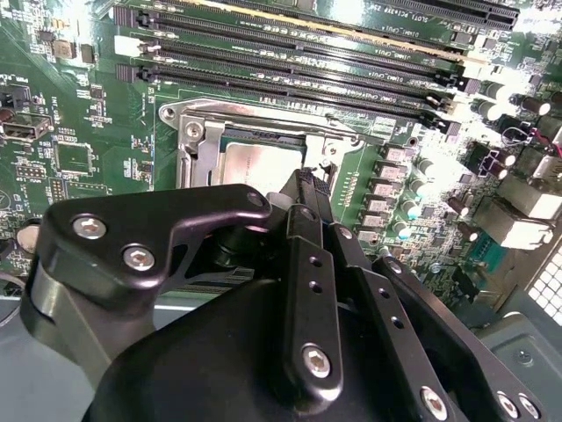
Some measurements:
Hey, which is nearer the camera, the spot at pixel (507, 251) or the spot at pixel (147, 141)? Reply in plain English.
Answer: Looking at the spot at pixel (507, 251) and the spot at pixel (147, 141), what sits nearer the lens is the spot at pixel (147, 141).
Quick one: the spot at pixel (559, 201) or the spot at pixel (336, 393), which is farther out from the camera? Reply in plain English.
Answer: Seen from the camera, of the spot at pixel (336, 393) and the spot at pixel (559, 201) the further one is the spot at pixel (559, 201).
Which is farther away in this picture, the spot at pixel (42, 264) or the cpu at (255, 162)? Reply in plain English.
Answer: In this photo, of the spot at pixel (42, 264) and the cpu at (255, 162), the more distant one is the cpu at (255, 162).
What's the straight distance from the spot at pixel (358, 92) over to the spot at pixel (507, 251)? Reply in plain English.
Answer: A string stretched from the spot at pixel (358, 92) to the spot at pixel (507, 251) would measure 5.6 in.
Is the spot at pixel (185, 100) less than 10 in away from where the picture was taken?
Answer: Yep.
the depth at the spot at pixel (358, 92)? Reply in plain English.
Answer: Measured from the camera, the spot at pixel (358, 92) is 6.6 in away.
